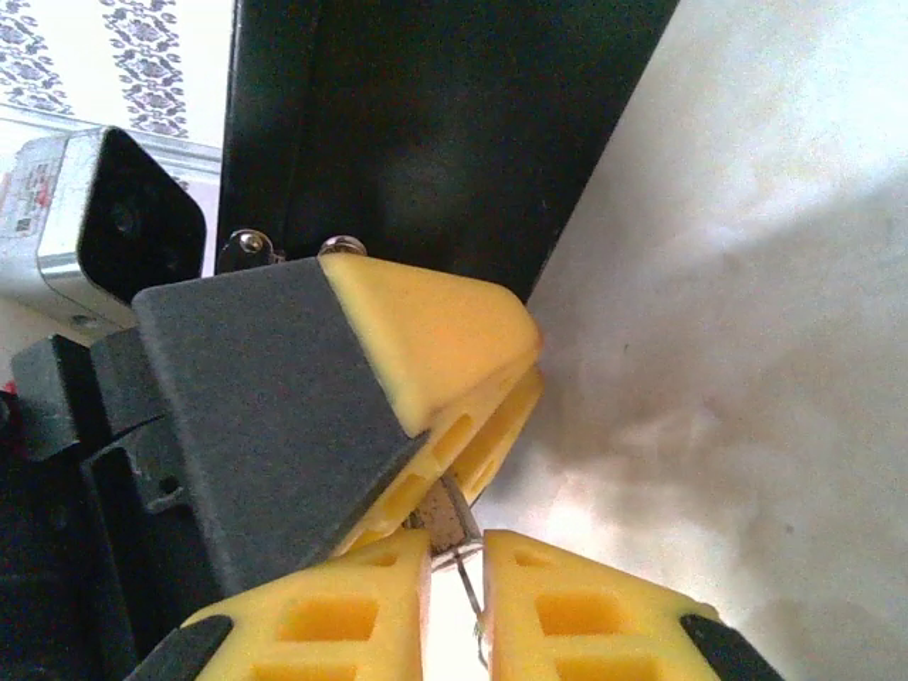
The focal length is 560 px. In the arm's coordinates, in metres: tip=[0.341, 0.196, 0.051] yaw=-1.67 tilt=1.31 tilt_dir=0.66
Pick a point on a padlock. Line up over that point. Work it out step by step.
Padlock: pixel (451, 515)
Spot straight below the gripper: (458, 557)
Gap right in the picture ~ -0.005 m
Gap up in the picture ~ 0.008 m
Picture right, in the arm's axes = (cos(yaw), sin(yaw)) = (cos(-1.67), sin(-1.67)) = (-0.099, -0.995)
Picture up, in the arm's axes = (-sin(yaw), cos(yaw)) = (0.995, -0.099)
Move = gap right * picture right + gap up * picture up = -0.005 * (-0.099, -0.995) + 0.008 * (0.995, -0.099) = (0.008, 0.004) m
Target = tip + move = (0.341, 0.196) + (0.008, 0.004) = (0.349, 0.200) m
Distance to move = sqrt(0.008**2 + 0.004**2) = 0.009 m
Lined up before the move (within 0.02 m)? 0.009 < 0.02, so yes
